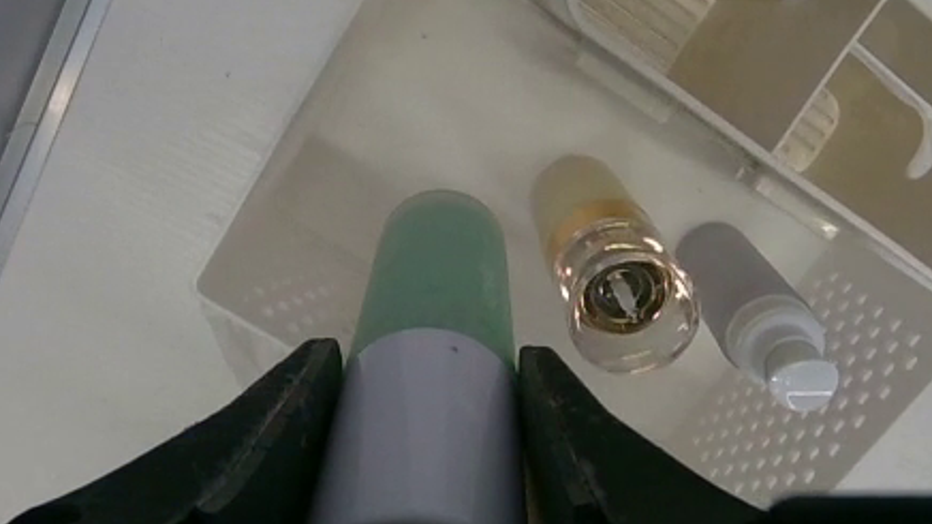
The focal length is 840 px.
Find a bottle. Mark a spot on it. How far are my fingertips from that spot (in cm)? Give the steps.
Where the fingertips would meet: at (430, 358), depth ≈ 14.9 cm
Bottle: at (766, 330), depth ≈ 24.8 cm
Forward = object depth − fingertip depth = 24.8 − 14.9 = 9.9 cm
Right of the fingertips ≈ 9.6 cm
Down from the fingertips ≈ 0.3 cm
Straight-line distance = √(forward² + right² + down²) = √(9.9² + 9.6² + 0.3²) = 13.8 cm
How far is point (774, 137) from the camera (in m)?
0.19
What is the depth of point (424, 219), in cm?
17.6
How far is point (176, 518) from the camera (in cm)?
7.0
